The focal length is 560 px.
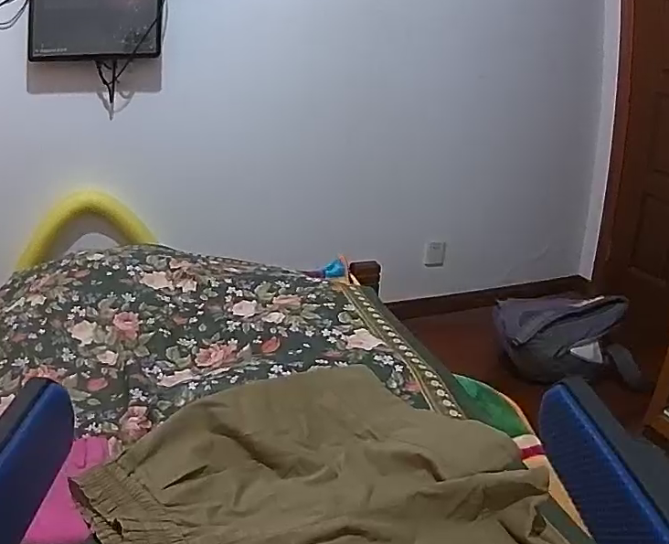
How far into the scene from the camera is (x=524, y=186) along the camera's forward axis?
226.0cm

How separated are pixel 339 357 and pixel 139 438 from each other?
296mm

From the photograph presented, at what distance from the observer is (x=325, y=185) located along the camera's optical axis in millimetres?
1908

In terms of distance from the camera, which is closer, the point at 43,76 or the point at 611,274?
the point at 43,76

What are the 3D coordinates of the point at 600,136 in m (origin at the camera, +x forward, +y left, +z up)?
(2.322, -1.231, 0.596)

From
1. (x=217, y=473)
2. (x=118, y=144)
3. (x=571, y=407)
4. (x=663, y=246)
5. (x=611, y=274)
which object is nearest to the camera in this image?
(x=571, y=407)

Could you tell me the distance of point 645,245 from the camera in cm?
215.3

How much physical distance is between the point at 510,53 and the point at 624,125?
647 millimetres

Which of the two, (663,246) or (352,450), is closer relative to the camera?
(352,450)

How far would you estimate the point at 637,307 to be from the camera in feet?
7.30

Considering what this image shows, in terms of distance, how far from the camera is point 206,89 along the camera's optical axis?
64.50 inches

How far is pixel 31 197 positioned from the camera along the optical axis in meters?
1.53

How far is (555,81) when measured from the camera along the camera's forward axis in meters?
2.14

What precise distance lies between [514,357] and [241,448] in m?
1.37

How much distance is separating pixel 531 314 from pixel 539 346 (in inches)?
4.81

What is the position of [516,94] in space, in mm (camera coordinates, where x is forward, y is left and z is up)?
(2090, -738, 697)

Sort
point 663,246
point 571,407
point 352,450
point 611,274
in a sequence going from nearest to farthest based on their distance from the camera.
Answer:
point 571,407, point 352,450, point 663,246, point 611,274

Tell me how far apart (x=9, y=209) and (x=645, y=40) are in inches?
98.35

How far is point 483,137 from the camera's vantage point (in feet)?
6.87

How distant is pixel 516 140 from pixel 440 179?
0.40m

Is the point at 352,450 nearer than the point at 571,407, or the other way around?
the point at 571,407

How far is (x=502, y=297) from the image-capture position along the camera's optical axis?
240.1cm

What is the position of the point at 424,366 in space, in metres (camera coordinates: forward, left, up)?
(0.752, -0.122, -0.128)
